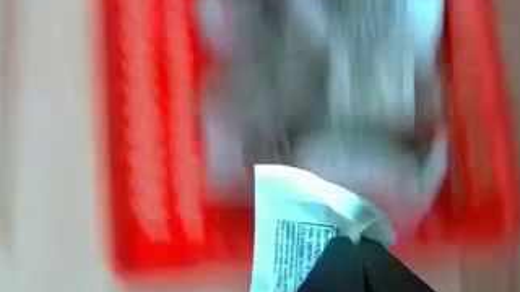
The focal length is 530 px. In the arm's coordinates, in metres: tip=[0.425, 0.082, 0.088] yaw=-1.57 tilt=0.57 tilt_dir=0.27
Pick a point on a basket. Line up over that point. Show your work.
Basket: pixel (140, 125)
Where the gripper would land: (383, 275)
Offset right in the picture ≈ -0.072 m
Offset up in the picture ≈ 0.046 m
Picture right, in the arm's axes = (cos(yaw), sin(yaw)) = (cos(-1.57), sin(-1.57)) = (0.001, -1.000)
Picture up, in the arm's axes = (-sin(yaw), cos(yaw)) = (1.000, 0.001)
Move = offset right * picture right + offset up * picture up = -0.072 * (0.001, -1.000) + 0.046 * (1.000, 0.001) = (0.046, 0.072) m
Goal = tip + move = (0.425, 0.082) + (0.046, 0.072) = (0.471, 0.154) m
Length of the move = sqrt(0.046^2 + 0.072^2) = 0.085 m
Already lined up (within 0.02 m)? 0.085 >= 0.02, so no
